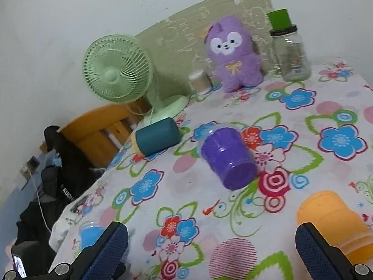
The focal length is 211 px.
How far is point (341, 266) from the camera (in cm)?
6.8
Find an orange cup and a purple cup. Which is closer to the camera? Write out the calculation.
Orange cup: pixel (340, 226), depth ~ 13.6 cm
Purple cup: pixel (230, 156), depth ~ 28.2 cm
Comparison: 13.6 < 28.2
Closer: orange cup
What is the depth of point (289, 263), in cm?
19.4
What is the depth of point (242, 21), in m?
0.515
